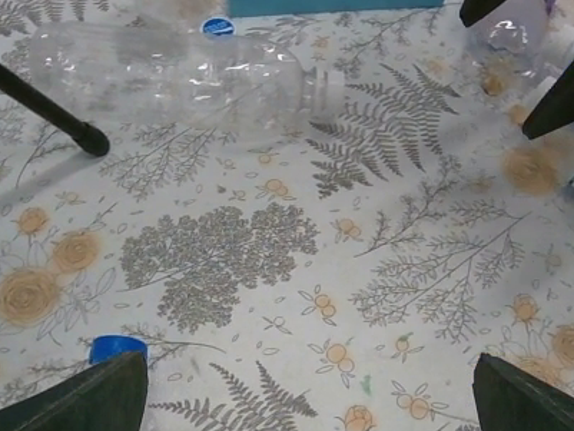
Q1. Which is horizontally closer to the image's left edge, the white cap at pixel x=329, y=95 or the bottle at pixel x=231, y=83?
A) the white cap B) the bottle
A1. B) the bottle

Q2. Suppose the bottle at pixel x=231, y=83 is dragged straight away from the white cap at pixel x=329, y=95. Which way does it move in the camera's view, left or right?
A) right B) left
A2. B) left

